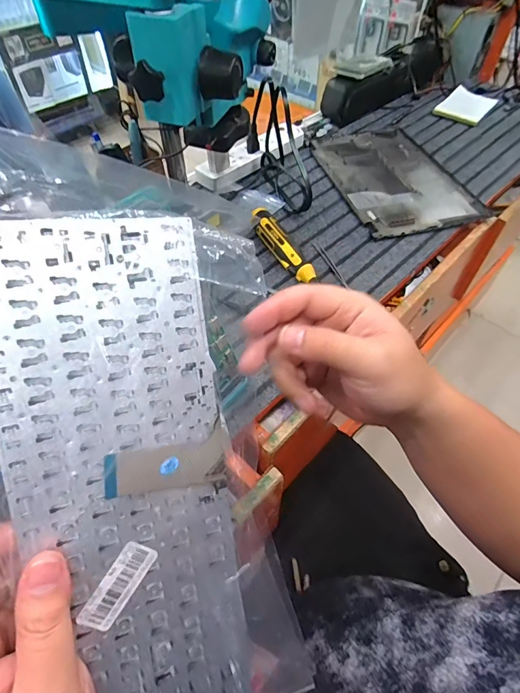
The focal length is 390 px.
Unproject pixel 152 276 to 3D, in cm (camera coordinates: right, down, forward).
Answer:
(-5.8, -3.8, 21.2)

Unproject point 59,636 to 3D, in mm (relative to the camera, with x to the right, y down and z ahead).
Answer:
(-96, 139, 187)

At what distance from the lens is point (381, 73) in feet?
3.02

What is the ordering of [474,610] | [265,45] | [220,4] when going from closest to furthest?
[474,610]
[220,4]
[265,45]

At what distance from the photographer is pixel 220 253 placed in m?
0.58

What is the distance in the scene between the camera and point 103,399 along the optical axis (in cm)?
20.5

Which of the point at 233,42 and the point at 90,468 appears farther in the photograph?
the point at 233,42

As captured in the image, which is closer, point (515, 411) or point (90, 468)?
point (90, 468)

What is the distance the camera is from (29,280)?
0.615ft

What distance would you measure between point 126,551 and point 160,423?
0.241ft

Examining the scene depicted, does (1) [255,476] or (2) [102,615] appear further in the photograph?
(1) [255,476]

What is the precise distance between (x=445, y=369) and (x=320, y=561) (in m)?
1.34

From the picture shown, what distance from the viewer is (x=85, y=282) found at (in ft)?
0.65

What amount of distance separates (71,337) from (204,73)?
0.40m

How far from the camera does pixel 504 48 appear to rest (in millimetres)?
1087

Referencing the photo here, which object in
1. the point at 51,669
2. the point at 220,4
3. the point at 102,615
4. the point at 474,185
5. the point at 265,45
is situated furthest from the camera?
the point at 474,185

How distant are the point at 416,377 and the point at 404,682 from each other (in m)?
0.21

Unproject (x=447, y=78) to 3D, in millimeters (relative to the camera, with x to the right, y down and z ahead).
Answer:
(495, -707, 1033)

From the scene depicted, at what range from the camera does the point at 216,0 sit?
1.597 ft

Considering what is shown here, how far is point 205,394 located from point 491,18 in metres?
1.25

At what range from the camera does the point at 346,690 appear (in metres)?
0.29

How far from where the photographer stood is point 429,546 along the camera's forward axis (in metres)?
0.54

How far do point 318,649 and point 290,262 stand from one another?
1.512ft
